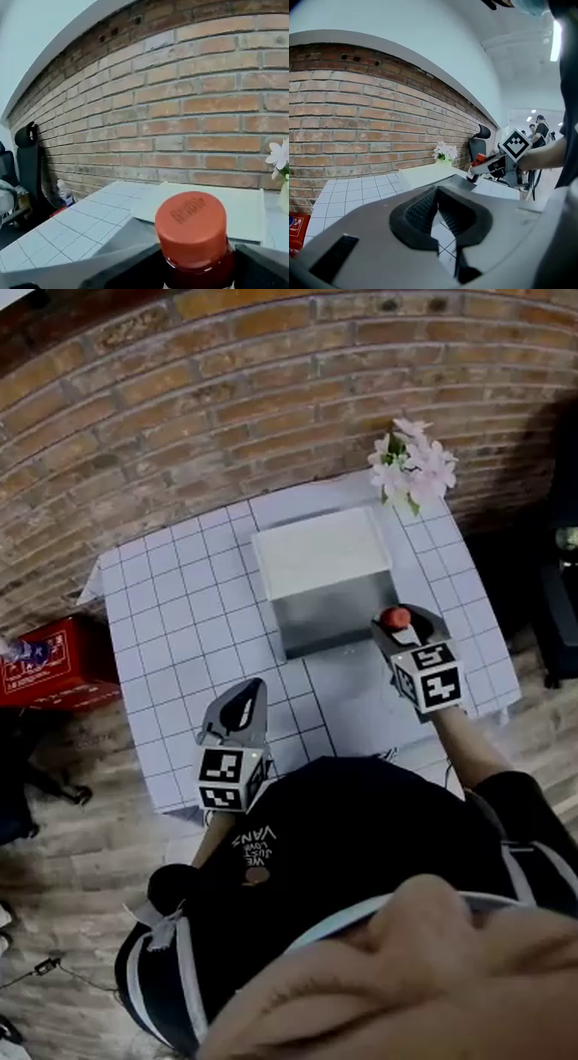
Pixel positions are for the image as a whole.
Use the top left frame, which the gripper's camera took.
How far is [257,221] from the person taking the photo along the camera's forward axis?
0.169 meters

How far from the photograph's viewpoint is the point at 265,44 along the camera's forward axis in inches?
11.78

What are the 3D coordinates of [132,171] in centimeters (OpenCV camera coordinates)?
(-5.4, 11.5, 66.7)

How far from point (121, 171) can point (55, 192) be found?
0.745m

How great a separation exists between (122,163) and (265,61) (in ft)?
2.117

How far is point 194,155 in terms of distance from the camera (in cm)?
47.8

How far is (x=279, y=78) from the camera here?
0.291 metres

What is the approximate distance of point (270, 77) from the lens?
0.306m

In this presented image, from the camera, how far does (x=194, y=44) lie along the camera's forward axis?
0.423m

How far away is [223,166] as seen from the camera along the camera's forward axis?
42.3 cm

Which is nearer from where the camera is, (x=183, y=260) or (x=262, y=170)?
(x=183, y=260)

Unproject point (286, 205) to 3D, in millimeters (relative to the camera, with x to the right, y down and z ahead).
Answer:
(324, 135, 232)

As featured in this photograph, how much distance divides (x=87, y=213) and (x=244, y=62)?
2.131ft

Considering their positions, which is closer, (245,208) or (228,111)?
(245,208)

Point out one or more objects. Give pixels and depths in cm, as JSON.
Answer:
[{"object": "bottle", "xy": [192, 246], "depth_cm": 5.4}]

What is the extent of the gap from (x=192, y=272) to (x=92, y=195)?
613mm

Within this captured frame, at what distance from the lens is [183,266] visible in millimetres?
62

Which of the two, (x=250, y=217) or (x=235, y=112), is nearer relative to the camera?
(x=250, y=217)
